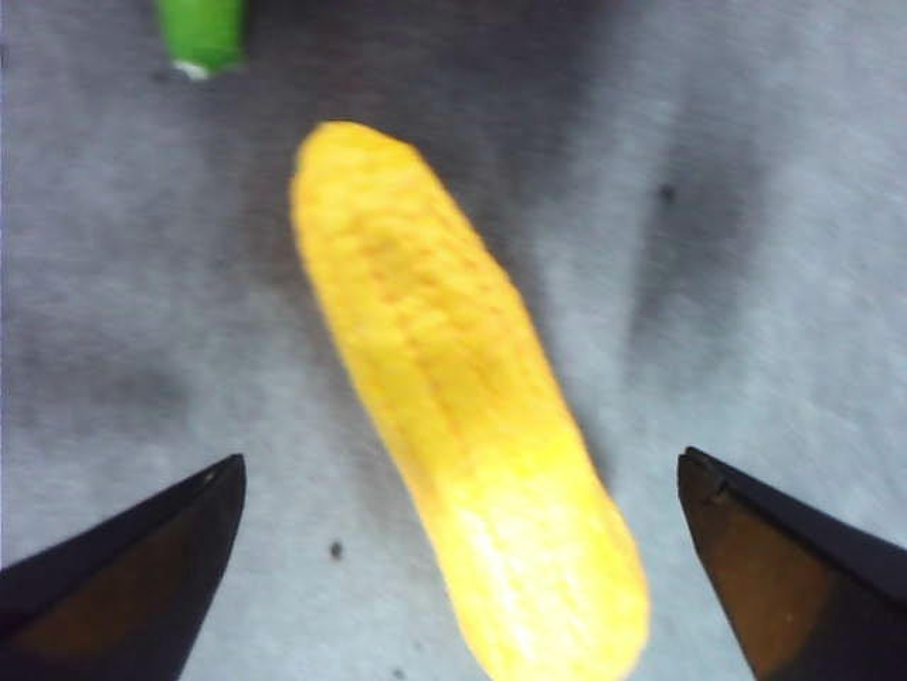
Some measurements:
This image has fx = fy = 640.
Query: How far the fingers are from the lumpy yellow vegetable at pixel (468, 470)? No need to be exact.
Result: Close to 1 cm.
